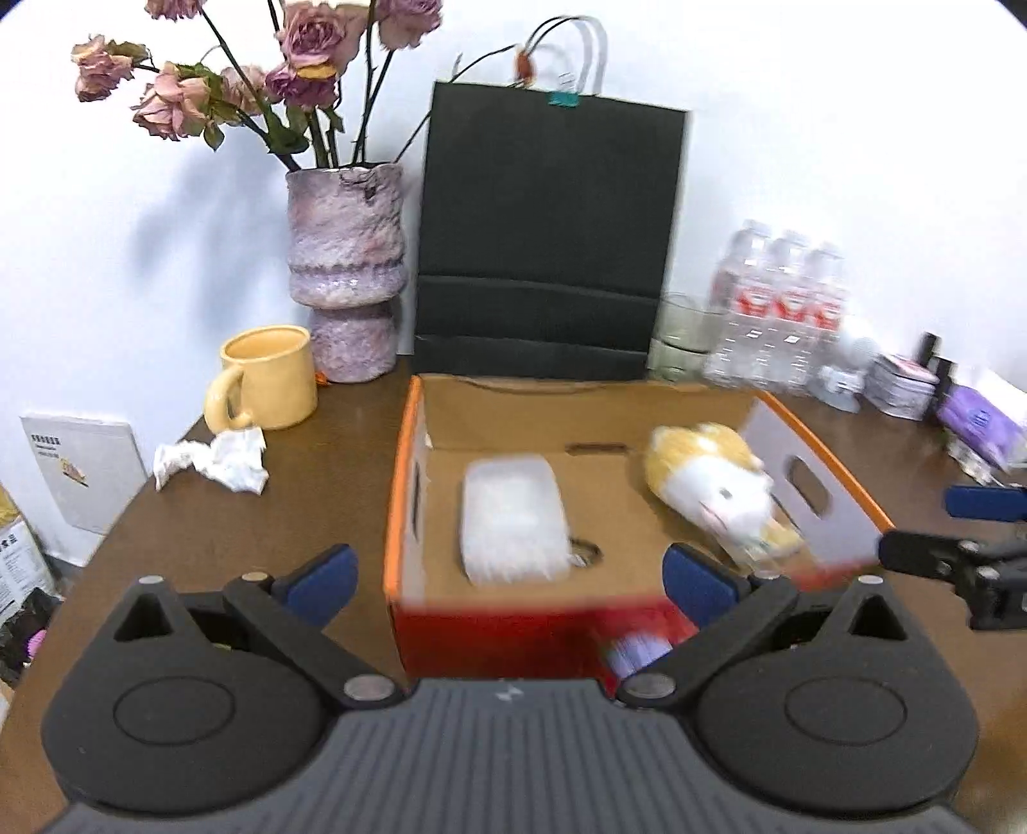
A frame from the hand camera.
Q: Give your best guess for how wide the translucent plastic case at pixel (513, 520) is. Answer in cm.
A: Something like 6.6 cm.
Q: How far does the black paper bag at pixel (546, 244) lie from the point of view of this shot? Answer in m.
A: Approximately 0.447 m.
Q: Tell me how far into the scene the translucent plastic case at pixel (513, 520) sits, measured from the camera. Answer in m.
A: It's 0.285 m away.
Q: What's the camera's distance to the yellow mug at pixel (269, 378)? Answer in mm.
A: Depth: 404 mm.
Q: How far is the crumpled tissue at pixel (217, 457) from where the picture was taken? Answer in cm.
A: The depth is 36.0 cm.
